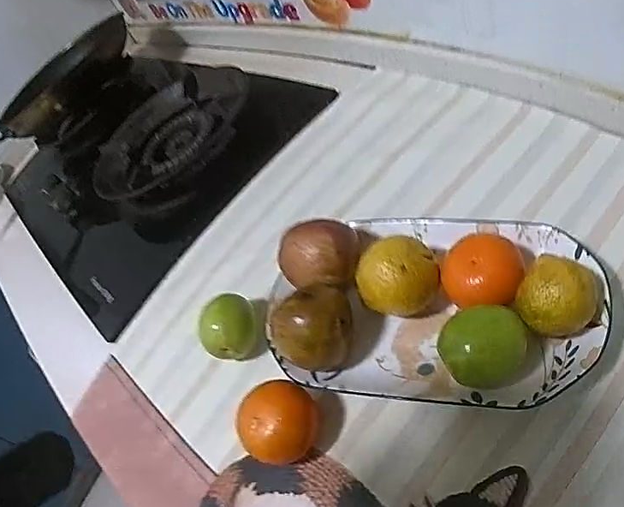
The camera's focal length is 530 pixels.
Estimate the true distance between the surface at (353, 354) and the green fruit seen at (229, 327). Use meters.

0.11 meters

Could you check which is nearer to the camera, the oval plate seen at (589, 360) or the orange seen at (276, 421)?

the oval plate

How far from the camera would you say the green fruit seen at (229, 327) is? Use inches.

17 inches

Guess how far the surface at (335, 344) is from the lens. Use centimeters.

38 centimeters

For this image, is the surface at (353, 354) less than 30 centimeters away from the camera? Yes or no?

no

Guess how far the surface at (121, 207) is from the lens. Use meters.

0.71 meters

